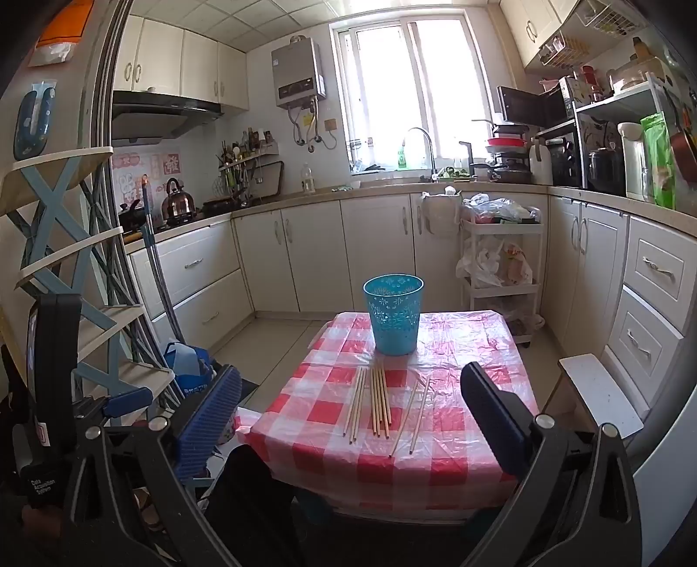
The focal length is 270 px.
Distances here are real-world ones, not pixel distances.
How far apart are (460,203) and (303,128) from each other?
52.80 inches

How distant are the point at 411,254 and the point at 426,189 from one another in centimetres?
35.3

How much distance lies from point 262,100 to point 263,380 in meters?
2.068

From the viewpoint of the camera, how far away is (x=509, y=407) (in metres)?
0.080

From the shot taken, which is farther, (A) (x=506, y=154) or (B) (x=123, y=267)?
(A) (x=506, y=154)

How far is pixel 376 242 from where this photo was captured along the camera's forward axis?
4.593ft

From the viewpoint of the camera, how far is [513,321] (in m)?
1.130

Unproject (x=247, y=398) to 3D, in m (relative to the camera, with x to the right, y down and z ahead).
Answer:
(-0.471, 0.486, 1.095)

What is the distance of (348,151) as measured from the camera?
1733 millimetres

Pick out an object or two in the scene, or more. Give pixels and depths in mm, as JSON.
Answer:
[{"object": "red-checked tablecloth", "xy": [453, 419], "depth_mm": 395}]

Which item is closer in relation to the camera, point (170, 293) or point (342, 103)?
point (170, 293)

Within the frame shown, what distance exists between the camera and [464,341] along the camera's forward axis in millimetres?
607

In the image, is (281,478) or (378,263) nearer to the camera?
(281,478)

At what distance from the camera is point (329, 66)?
58.40 inches

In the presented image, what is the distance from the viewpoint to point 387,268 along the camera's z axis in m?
1.439

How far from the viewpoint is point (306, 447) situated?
1.245ft

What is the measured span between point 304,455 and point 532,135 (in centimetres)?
186.6

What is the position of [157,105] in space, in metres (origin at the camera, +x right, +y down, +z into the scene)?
(-1.053, -1.017, 0.899)
